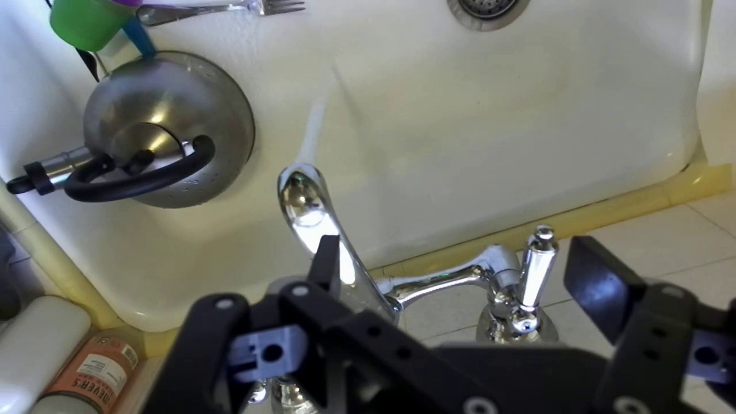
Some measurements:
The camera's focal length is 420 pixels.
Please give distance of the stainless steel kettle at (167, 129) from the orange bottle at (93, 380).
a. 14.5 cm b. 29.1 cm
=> b. 29.1 cm
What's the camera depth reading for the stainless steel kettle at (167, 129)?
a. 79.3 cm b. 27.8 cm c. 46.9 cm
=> c. 46.9 cm
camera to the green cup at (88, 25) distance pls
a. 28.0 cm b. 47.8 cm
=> b. 47.8 cm
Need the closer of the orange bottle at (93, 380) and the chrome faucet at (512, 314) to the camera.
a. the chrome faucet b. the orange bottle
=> a. the chrome faucet
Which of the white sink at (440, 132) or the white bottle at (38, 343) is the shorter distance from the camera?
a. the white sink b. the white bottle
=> b. the white bottle
